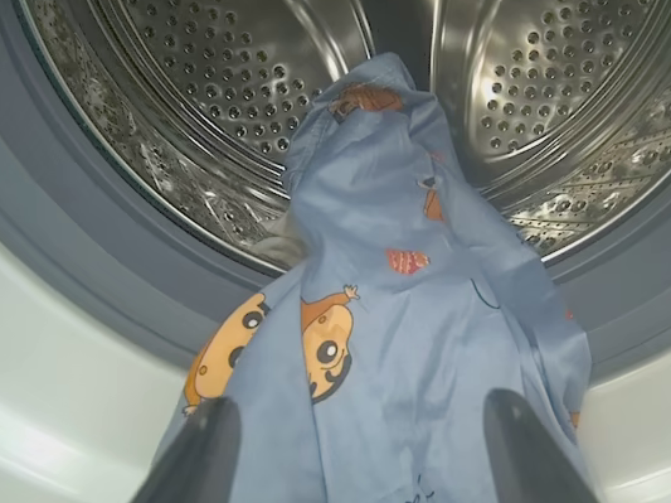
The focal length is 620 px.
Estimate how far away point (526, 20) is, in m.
0.48
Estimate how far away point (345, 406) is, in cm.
21.0
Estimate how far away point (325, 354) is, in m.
0.22
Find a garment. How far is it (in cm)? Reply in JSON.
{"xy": [359, 356], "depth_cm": 21.6}
